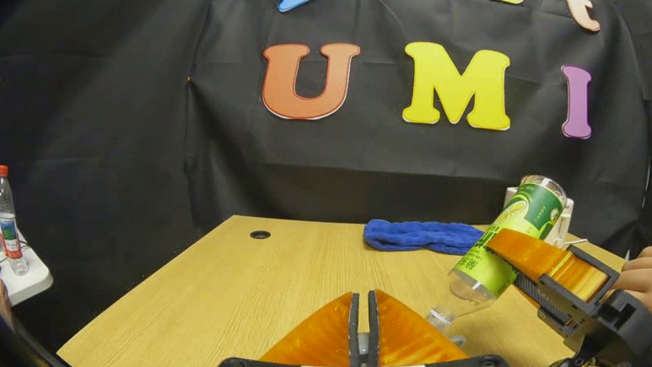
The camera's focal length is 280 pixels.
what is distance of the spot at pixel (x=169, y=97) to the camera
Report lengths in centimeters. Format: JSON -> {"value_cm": 71.4}
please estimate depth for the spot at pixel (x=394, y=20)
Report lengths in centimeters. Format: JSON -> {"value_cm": 69.5}
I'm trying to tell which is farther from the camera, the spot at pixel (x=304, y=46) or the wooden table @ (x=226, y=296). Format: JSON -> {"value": "spot at pixel (x=304, y=46)"}
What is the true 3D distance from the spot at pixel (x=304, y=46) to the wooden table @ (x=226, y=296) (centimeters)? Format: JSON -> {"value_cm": 80.3}
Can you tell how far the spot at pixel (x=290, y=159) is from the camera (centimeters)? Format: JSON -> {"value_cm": 78.1}
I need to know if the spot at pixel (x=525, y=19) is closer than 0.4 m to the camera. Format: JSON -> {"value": false}
